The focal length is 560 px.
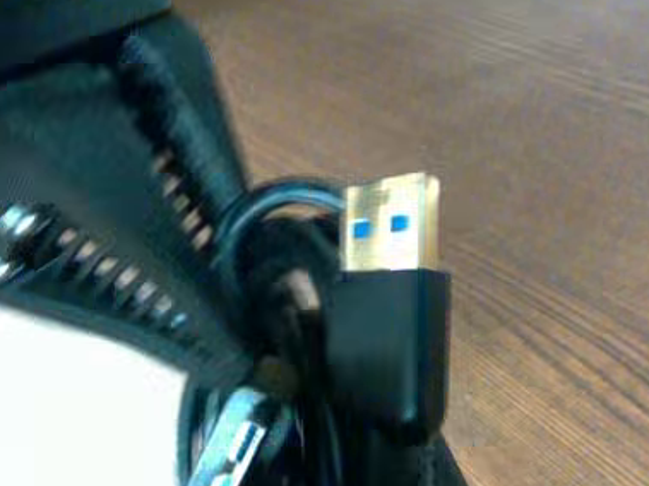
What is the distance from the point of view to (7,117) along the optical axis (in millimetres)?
90

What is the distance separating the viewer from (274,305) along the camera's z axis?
123 mm

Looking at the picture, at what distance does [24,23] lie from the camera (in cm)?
9.9

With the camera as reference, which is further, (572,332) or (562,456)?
(572,332)

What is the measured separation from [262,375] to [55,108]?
0.208 feet

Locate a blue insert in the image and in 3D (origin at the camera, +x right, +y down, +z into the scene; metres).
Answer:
(396, 225), at (0.012, -0.003, 0.090)

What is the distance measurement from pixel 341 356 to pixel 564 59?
1.181 feet

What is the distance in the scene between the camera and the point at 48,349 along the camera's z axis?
43.4 centimetres

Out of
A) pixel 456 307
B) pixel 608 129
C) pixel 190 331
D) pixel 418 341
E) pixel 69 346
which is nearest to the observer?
pixel 418 341

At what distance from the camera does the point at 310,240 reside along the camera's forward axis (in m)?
0.113

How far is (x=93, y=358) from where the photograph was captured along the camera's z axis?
40.9 cm

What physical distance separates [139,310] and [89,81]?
51 mm

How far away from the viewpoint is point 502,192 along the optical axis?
0.340 metres

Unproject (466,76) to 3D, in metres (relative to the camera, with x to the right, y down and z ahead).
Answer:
(0.105, -0.123, 0.407)

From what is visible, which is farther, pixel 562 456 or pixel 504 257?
pixel 504 257

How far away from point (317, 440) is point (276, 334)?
0.039 metres

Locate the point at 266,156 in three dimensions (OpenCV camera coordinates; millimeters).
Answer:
(-45, -69, 450)

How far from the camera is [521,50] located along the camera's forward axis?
15.67 inches
